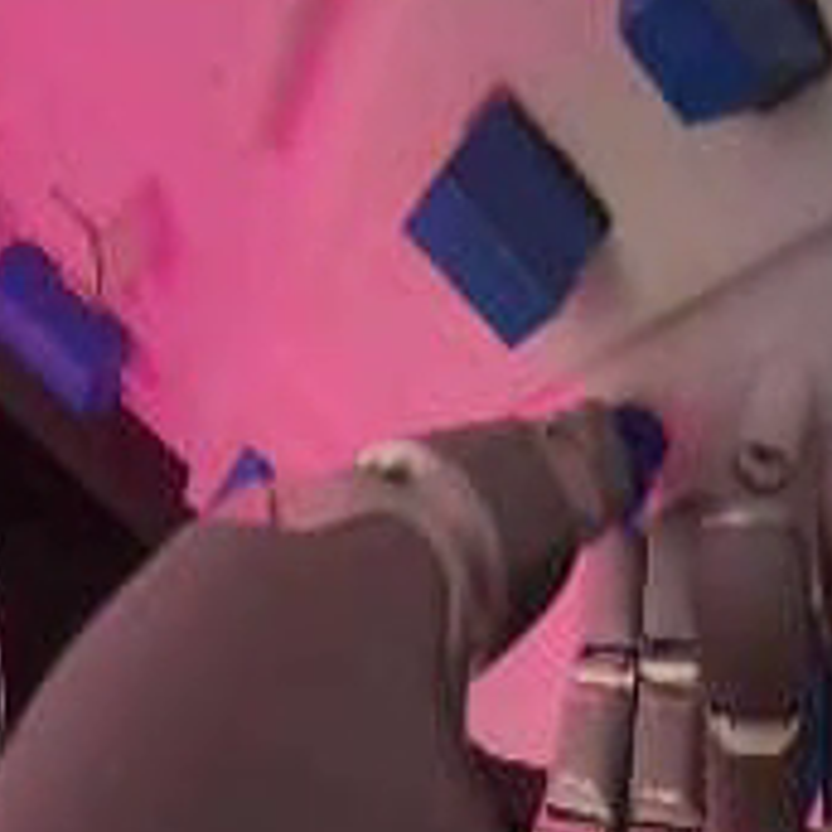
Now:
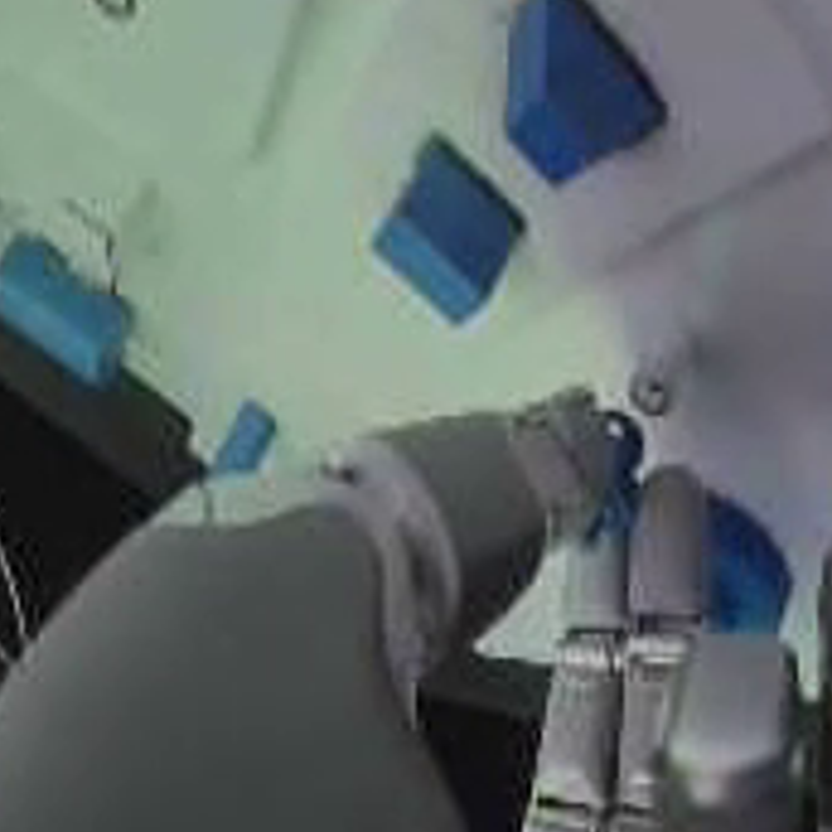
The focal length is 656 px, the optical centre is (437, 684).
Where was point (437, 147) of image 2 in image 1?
[504, 104]
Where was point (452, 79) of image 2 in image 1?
[529, 9]
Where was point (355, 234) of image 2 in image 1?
[387, 229]
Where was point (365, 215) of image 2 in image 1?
[401, 201]
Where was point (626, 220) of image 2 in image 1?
[748, 221]
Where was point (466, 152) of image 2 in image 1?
[539, 113]
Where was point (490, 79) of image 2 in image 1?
out of view
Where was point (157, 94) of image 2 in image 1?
[156, 49]
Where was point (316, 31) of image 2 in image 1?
out of view
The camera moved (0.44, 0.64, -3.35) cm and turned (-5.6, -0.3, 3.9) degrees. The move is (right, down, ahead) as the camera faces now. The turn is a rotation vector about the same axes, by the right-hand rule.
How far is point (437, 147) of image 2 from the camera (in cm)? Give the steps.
Same point in image 1: (504, 104)
Lens distortion: too large to triangulate
Depth by eye ≈ 10.3 cm
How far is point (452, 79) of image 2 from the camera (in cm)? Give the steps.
Same point in image 1: (529, 9)
Lens distortion: too large to triangulate
Depth by eye ≈ 9.1 cm
